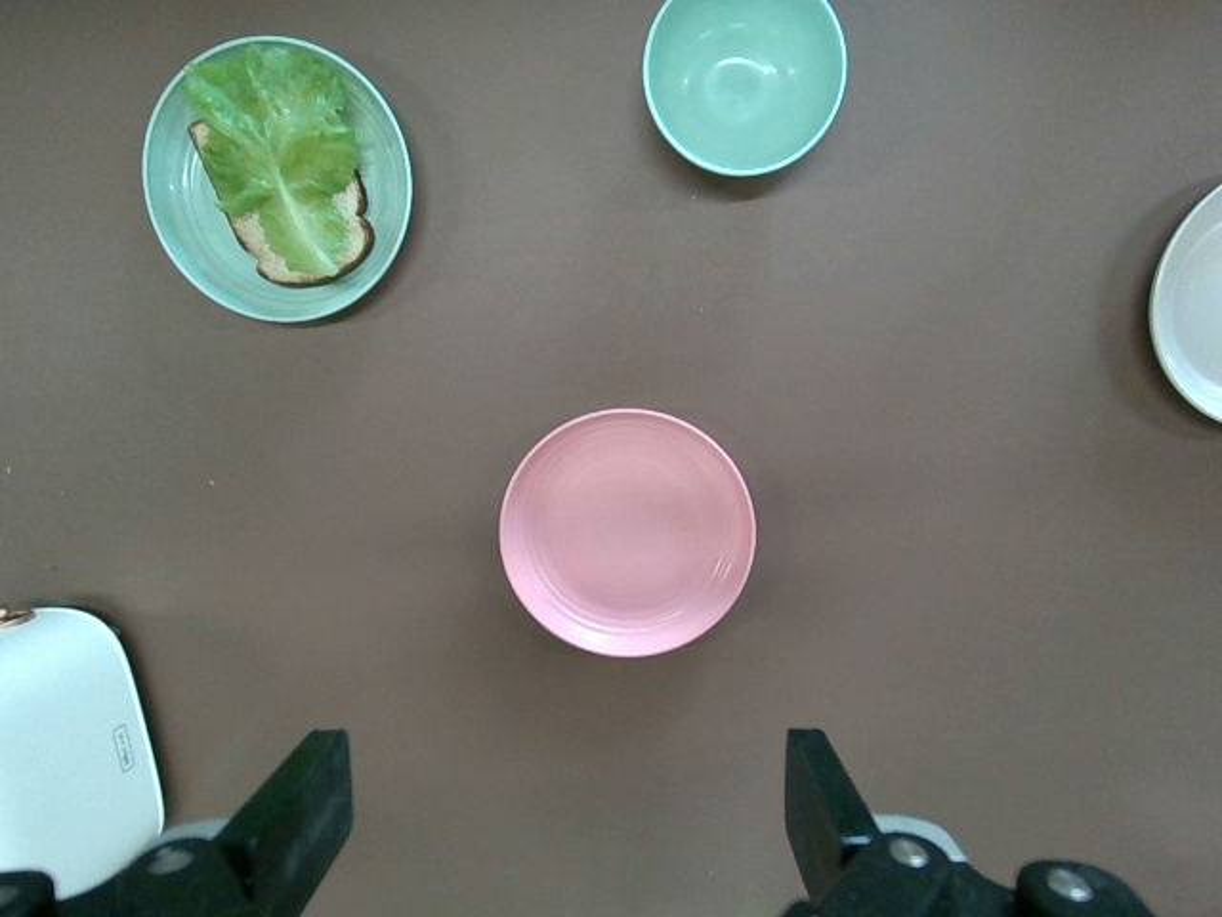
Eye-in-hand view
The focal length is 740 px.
The physical width of the pink plate comes out to 19.9 centimeters.
The pink plate has a depth from the camera of 59.5 centimeters.
